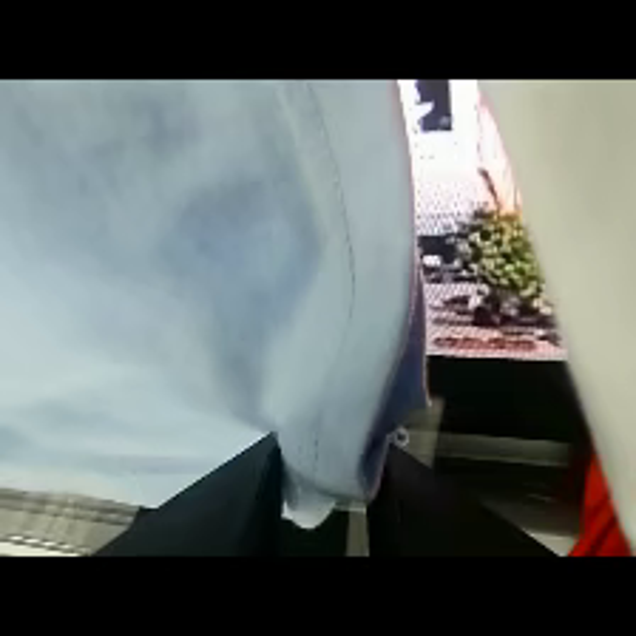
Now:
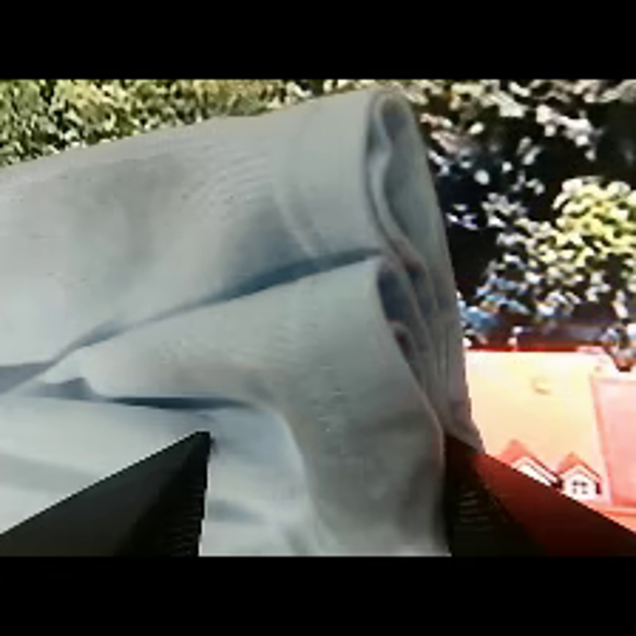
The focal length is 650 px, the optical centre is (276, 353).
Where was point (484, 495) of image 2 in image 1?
on the gripper
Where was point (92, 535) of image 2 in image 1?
on the gripper
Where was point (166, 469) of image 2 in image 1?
on the gripper
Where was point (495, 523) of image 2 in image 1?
on the gripper
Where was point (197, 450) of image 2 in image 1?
on the gripper
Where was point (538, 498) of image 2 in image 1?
on the gripper
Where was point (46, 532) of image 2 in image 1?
on the gripper
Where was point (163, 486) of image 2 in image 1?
on the gripper
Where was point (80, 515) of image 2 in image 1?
on the gripper
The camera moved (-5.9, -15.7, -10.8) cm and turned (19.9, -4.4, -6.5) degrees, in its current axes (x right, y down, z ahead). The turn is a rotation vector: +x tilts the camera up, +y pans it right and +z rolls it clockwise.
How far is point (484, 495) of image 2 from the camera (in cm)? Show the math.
In image 1: it moves with the camera, so can't triangulate
Depth by eye: about 13.3 cm
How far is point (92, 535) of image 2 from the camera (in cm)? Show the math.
In image 1: it moves with the camera, so can't triangulate
Depth by eye: about 10.9 cm
